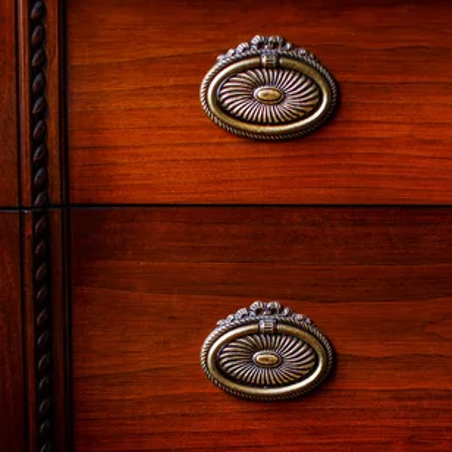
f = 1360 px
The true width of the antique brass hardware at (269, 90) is 0.074 m.
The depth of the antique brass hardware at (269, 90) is 0.746 m.
